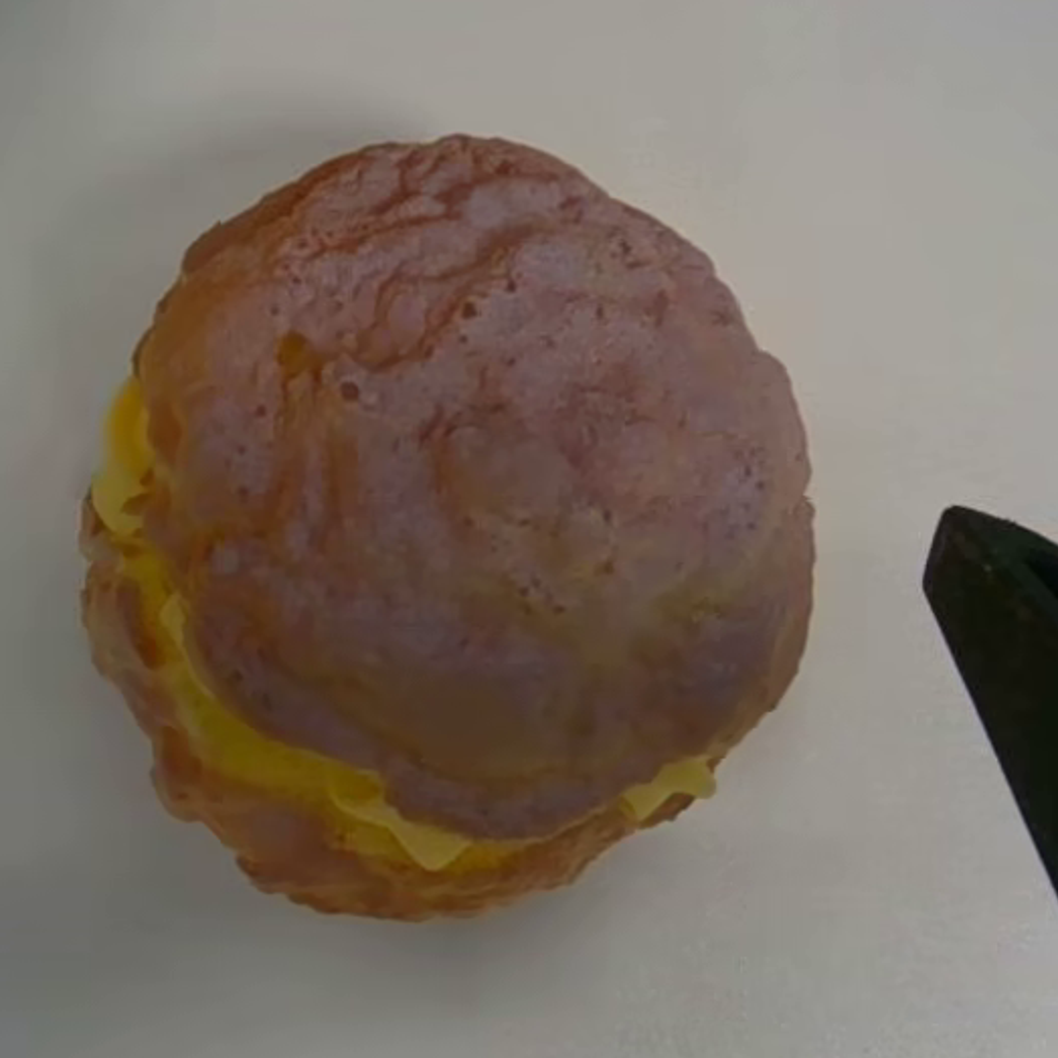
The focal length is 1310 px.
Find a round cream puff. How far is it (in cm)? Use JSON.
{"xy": [474, 502], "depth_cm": 10.5}
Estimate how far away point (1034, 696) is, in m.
0.106
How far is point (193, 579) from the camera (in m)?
0.115
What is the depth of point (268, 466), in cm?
11.1
